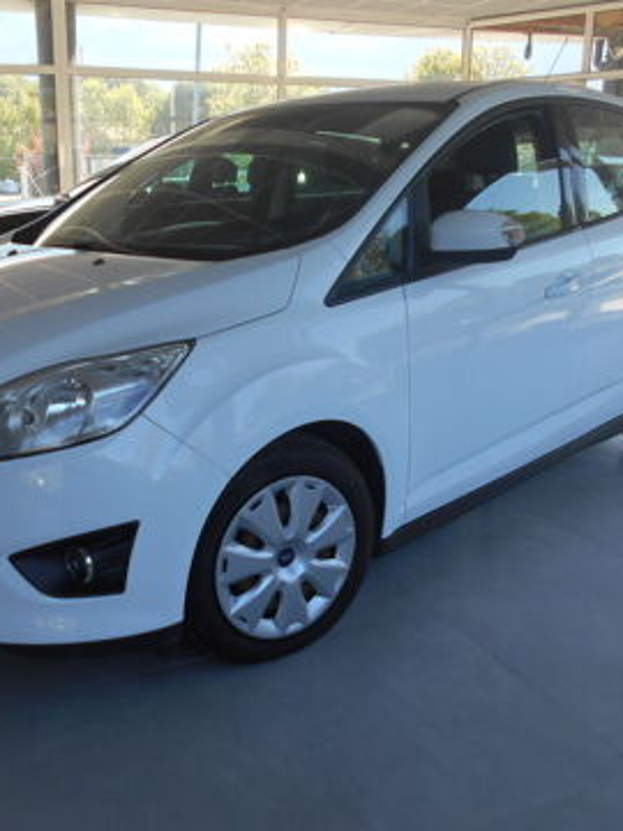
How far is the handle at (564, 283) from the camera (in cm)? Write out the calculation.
Opposite edges: (545, 292), (580, 280)
Actual size ≈ 12.2 cm
Apparent size = √((580 − 545)² + (292 − 280)²) = 37 px
Focal length ≈ 830 px
Depth = focal length × actual size / apparent size = 830 × 12.2 / 37 = 273.7 cm
